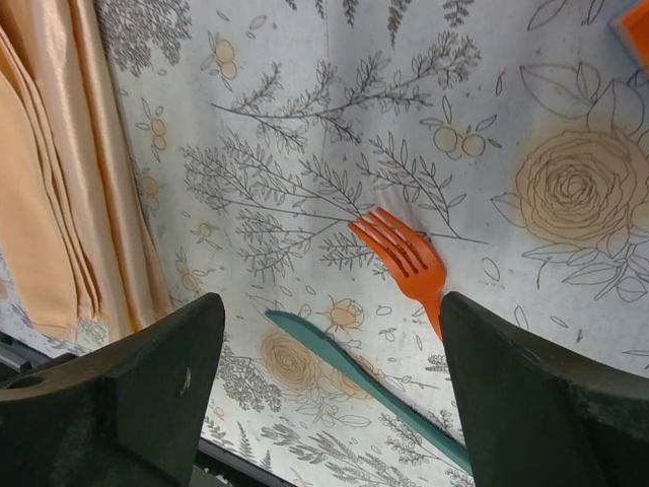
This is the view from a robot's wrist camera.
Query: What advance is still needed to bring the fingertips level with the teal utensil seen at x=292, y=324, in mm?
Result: 39 millimetres
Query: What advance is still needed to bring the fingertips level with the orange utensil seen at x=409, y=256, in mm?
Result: 35 millimetres
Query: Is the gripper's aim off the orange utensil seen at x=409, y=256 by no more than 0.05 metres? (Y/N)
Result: Y
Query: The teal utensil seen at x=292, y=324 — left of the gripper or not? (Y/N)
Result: Y
